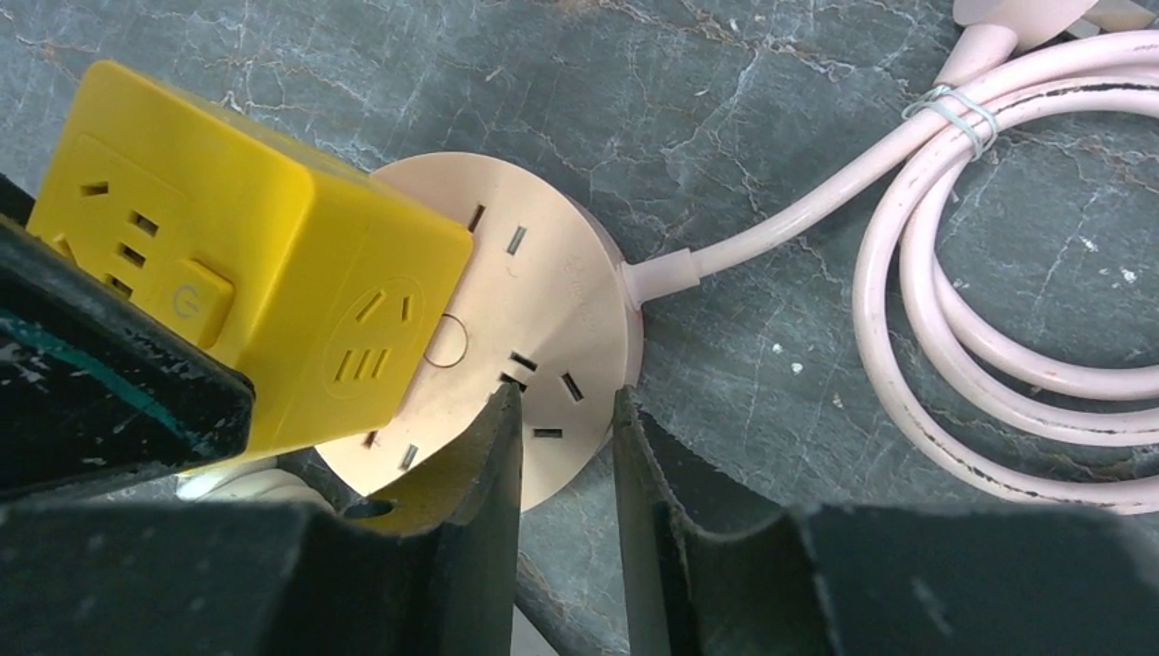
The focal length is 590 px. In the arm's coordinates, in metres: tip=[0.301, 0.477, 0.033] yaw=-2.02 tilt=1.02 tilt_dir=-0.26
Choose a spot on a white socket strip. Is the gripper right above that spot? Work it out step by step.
White socket strip: at (541, 328)
Where the gripper would land: (570, 396)
Error right in the picture ≈ -0.007 m
Error up in the picture ≈ 0.017 m
Picture right, in the arm's axes = (cos(yaw), sin(yaw)) = (cos(-2.02), sin(-2.02)) = (-0.434, -0.901)
Picture up, in the arm's axes = (-sin(yaw), cos(yaw)) = (0.901, -0.434)
Move = error right × picture right + error up × picture up = -0.007 × (-0.434, -0.901) + 0.017 × (0.901, -0.434) = (0.018, -0.001) m
Goal = tip + move = (0.301, 0.477) + (0.018, -0.001) = (0.319, 0.476) m
Distance to move = √(0.018² + (-0.001)²) = 0.018 m
Lined up (within 0.02 m)? 0.018 < 0.02, so yes
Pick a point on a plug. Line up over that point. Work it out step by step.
Plug: at (287, 263)
Where the gripper would land: (570, 396)
Error right in the picture ≈ -0.029 m
Error up in the picture ≈ 0.023 m
Picture right, in the arm's axes = (cos(yaw), sin(yaw)) = (cos(-2.02), sin(-2.02)) = (-0.434, -0.901)
Picture up, in the arm's axes = (-sin(yaw), cos(yaw)) = (0.901, -0.434)
Move = error right × picture right + error up × picture up = -0.029 × (-0.434, -0.901) + 0.023 × (0.901, -0.434) = (0.033, 0.016) m
Goal = tip + move = (0.301, 0.477) + (0.033, 0.016) = (0.334, 0.493) m
Distance to move = √(0.033² + 0.016²) = 0.037 m
Lined up before the move (within 0.02 m)? 0.037 ≥ 0.02, so no
